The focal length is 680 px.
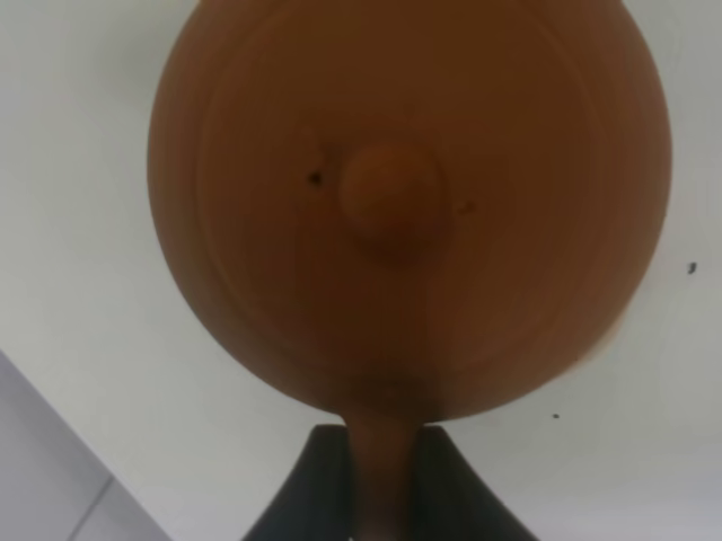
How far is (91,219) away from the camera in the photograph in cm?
26.6

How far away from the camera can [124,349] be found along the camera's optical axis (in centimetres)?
30.2

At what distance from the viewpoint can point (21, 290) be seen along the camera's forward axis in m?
0.297

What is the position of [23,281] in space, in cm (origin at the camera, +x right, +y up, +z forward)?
(-14.3, -0.5, 29.5)

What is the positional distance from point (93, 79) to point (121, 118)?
0.015 metres

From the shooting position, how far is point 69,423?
33.7cm

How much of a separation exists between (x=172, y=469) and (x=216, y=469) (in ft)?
0.078

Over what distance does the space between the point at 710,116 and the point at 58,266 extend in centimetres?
24.4

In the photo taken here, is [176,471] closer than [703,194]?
No

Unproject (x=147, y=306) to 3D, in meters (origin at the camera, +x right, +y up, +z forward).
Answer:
(-0.088, -0.015, 0.285)

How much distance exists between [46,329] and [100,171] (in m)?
0.094

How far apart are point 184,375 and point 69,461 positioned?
3.63 inches

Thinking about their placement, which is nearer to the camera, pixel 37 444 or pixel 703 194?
pixel 703 194

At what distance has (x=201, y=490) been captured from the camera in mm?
332

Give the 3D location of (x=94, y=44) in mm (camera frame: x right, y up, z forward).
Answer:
(-85, 72, 223)

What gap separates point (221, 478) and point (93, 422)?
69 mm

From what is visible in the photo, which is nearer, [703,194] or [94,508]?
[703,194]

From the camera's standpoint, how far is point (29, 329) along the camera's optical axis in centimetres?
30.9

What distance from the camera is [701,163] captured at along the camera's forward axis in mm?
198

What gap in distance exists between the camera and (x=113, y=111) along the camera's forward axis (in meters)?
0.235

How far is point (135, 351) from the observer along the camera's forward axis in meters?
0.300
